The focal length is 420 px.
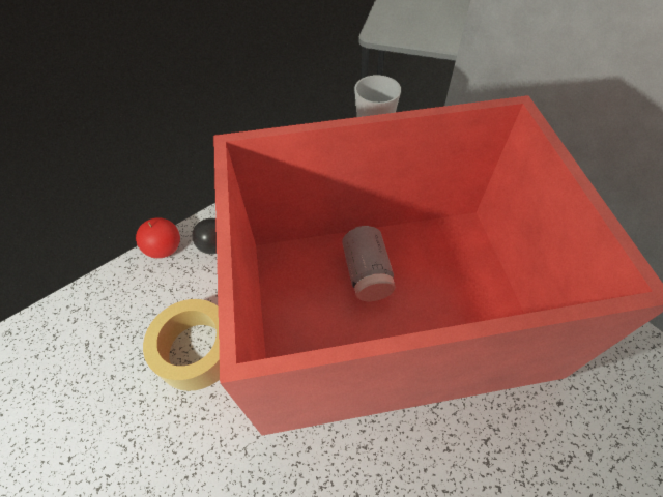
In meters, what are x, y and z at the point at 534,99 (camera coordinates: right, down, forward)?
(0.409, -0.301, 0.844)

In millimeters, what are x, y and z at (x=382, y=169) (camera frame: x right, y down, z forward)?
(71, -110, 580)

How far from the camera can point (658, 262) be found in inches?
32.25

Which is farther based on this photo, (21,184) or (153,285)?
(21,184)

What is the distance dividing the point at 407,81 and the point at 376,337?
1.845 meters

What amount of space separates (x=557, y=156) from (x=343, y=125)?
0.250 metres

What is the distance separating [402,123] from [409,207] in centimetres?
17.3

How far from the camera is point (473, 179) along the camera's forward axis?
63.3 centimetres

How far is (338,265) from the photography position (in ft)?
2.134

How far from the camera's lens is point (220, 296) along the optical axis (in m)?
0.379

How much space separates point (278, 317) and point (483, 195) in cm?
37.6

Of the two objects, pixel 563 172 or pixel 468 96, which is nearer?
pixel 563 172

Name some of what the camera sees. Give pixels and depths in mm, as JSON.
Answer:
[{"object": "jar", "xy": [368, 263], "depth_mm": 580}, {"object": "ball", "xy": [205, 236], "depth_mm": 626}]

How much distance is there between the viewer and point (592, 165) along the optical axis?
820 millimetres

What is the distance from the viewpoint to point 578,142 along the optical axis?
81.7 centimetres

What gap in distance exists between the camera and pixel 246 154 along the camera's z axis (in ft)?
1.695

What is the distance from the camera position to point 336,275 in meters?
0.640

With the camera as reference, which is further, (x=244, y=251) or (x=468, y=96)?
(x=468, y=96)
